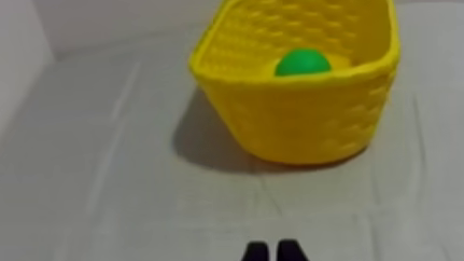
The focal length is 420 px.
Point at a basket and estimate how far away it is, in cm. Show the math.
Pixel: (309, 123)
Endpoints: (191, 71), (396, 71)
Size in the image = 396 − 191 = 205 px
Real size ≈ 18.0 cm
Distance from the camera = focal length × real size / size in the image = 420 × 18.0 / 205 = 36.9 cm
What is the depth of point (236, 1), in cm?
47.6
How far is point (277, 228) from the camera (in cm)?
36.3
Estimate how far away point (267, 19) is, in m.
0.508
